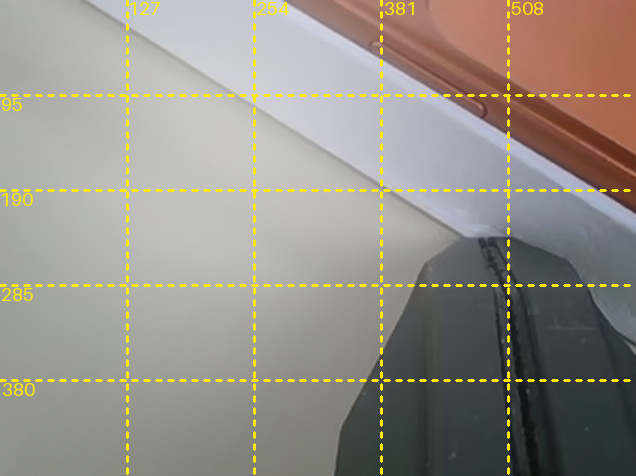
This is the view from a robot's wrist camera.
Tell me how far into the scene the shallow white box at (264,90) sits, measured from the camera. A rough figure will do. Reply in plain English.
It's roughly 4 inches from the lens.
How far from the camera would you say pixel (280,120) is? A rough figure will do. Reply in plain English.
Estimated at 4 inches.
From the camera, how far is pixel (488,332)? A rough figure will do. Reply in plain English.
Around 3 inches.
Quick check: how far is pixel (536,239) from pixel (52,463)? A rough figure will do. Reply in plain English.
Around 2 inches.
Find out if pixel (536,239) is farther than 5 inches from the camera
no
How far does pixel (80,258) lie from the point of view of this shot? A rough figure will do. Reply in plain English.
Estimated at 4 inches.
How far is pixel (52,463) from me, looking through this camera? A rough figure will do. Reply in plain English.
I'd estimate 3 inches.
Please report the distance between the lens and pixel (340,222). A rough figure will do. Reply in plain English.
4 inches or so.
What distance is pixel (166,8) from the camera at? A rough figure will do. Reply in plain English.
4 inches.
